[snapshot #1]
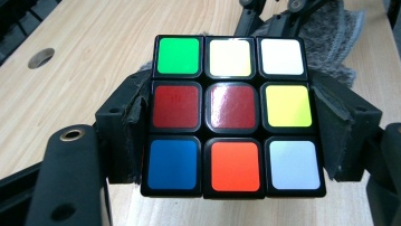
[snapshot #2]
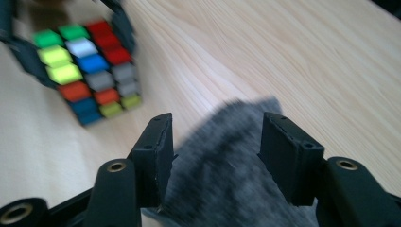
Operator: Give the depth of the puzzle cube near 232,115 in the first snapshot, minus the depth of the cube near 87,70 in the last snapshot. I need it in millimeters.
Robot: -59
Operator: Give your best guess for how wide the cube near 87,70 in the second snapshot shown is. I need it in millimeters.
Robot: 17
